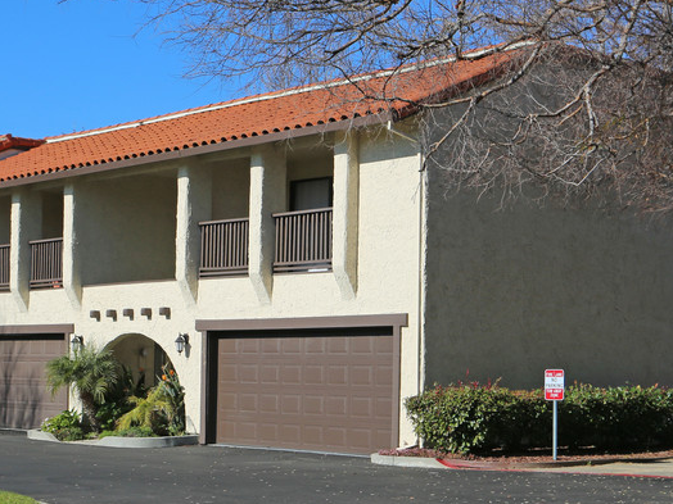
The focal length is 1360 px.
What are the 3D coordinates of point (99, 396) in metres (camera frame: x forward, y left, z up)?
(26.38, 4.61, -2.83)

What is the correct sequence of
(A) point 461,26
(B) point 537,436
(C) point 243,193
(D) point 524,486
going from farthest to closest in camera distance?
(C) point 243,193
(B) point 537,436
(D) point 524,486
(A) point 461,26

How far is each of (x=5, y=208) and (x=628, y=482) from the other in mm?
18038

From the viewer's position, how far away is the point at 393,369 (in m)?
22.2

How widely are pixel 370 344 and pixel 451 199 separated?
9.03ft

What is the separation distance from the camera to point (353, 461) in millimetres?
21974

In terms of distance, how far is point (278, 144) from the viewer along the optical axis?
23869mm

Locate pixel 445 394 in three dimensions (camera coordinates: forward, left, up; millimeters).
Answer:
(21376, -1666, -2202)

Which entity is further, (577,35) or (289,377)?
(289,377)

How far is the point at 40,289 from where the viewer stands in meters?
29.0

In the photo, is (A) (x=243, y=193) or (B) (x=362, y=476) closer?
(B) (x=362, y=476)

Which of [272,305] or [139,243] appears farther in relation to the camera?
[139,243]

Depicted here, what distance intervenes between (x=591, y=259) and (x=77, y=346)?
1028cm

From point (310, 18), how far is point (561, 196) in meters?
11.1

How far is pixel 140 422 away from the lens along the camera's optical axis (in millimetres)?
25277

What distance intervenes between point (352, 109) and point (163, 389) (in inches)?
303

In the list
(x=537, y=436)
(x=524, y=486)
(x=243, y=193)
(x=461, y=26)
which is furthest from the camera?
(x=243, y=193)

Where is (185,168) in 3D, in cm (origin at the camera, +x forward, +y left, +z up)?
(2538, 283, 156)

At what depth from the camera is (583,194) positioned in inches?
880

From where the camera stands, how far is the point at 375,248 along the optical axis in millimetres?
22664

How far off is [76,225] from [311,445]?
7591 mm

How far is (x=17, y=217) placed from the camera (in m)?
29.3

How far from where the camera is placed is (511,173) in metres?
20.3
